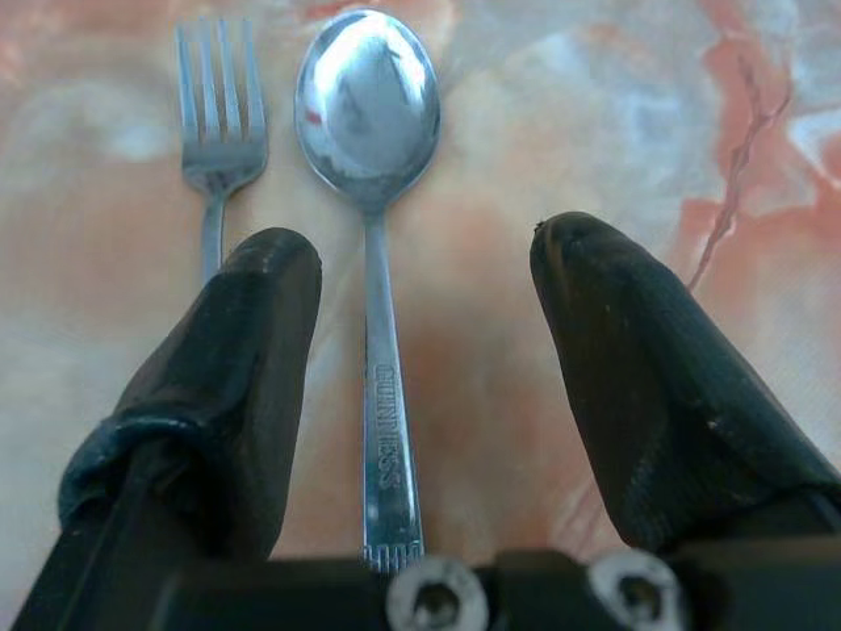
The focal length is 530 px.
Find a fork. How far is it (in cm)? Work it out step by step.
Position in the image: (216, 143)
Endpoints: (183, 151), (267, 147)
Size in the image = √((267 - 183)² + (151 - 147)²) = 84 px
Physical size ≈ 2.4 cm
Depth = focal length × physical size / size in the image = 530 × 2.4 / 84 = 15.1 cm
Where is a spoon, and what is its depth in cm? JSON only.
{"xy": [372, 210], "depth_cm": 14.4}
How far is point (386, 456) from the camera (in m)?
0.11
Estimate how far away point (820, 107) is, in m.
0.17
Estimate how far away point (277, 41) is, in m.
0.17
